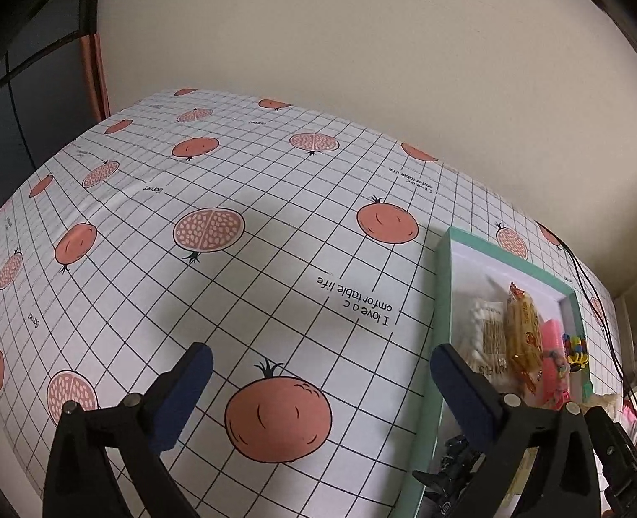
Question: Depth to pixel (373, 304), please. [m]
Answer: 0.204 metres

Question: In this photo, does pixel (394, 292) lie less than 0.16 metres from the point the shot was taken from? (Y/N)
Answer: N

Question: Distance of pixel (292, 160) from the lens, in m?
Answer: 0.316 metres

Question: What's the camera depth reading for pixel (237, 198), in m?
Answer: 0.261 metres

Question: Between pixel (373, 304) and pixel (237, 198), what's the distance, in m?
Answer: 0.175 metres

Question: Is pixel (122, 348) nearer the camera than pixel (292, 245), or is it the reverse?
Answer: pixel (122, 348)

Question: what is distance of pixel (243, 150) to the camera
[m]
Answer: 0.322 metres

Question: What distance is there between pixel (292, 160) and pixel (292, 245), in m?
Answer: 0.143 metres

